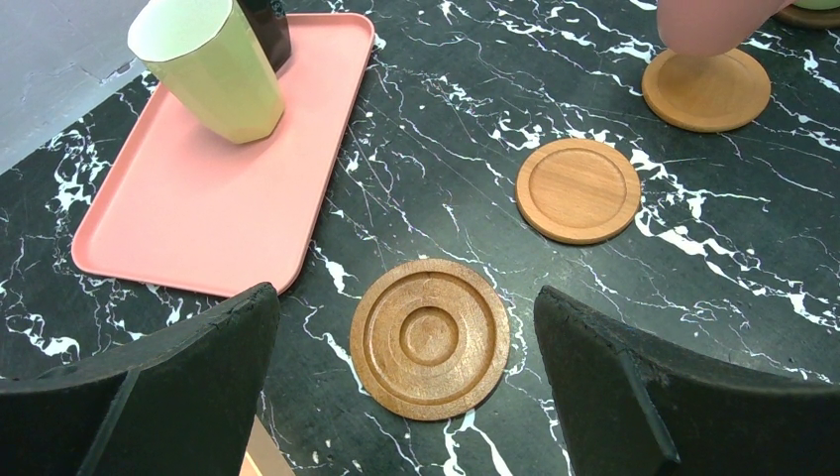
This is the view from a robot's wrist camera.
If air were blown at the yellow-green cup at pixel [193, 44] from the photo's middle outward, which way would the yellow-green cup be pushed, left or right? -> Left
To remove the part of the pink tray at pixel [199, 220] from the shot by discarding one half, left or right, which half goes? -> Left
To set a sponge in the same half of the image as the yellow-green cup, should the robot put it in the left or right half? -> Left
